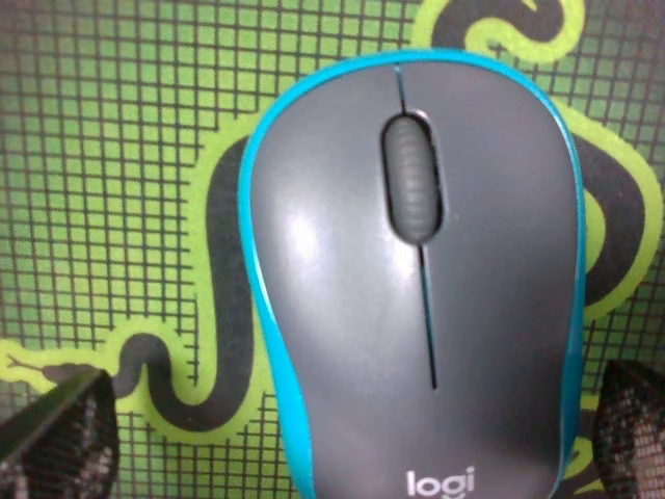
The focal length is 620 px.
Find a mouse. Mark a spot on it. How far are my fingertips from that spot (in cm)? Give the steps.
Where the fingertips would meet: pixel (354, 413), depth ≈ 12.0 cm
Mouse: pixel (417, 280), depth ≈ 9.8 cm
Forward = object depth − fingertip depth = 9.8 − 12.0 = -2.2 cm
Right of the fingertips ≈ 0.9 cm
Down from the fingertips ≈ -2.6 cm
Distance = √(forward² + right² + down²) = √((-2.2)² + 0.9² + (-2.6)²) = 3.5 cm
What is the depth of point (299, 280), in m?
0.101
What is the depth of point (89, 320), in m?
0.136
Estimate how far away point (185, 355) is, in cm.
13.9
